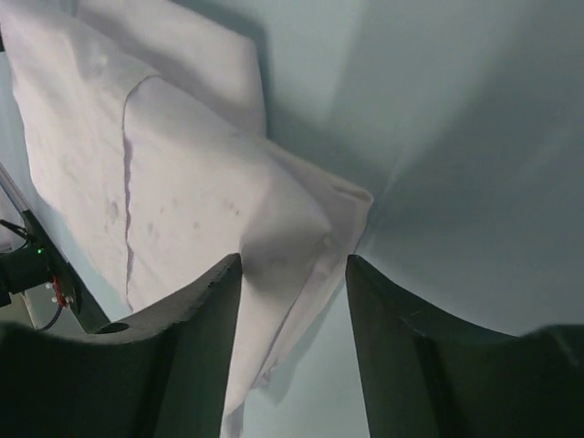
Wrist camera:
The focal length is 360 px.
Prompt: The spot at pixel (199,188) is how far from the camera?
A) 3.8 inches
B) 7.0 inches
C) 13.1 inches
Response: B)

Prompt: Quick one: depth of the spot at pixel (453,320)?
A) 1.1 inches
B) 3.2 inches
C) 0.7 inches
D) 1.9 inches
Response: B)

Prompt: please estimate depth for the spot at pixel (534,107)
A) 3.3 inches
B) 7.1 inches
C) 4.8 inches
Response: C)

Prompt: Which one is more distant from the lens: the spot at pixel (56,52) or the spot at pixel (388,109)?
A) the spot at pixel (388,109)
B) the spot at pixel (56,52)
Response: B)

Prompt: Find the distance between the spot at pixel (119,199) and the camera.
A) 9.6 inches
B) 5.1 inches
Response: A)

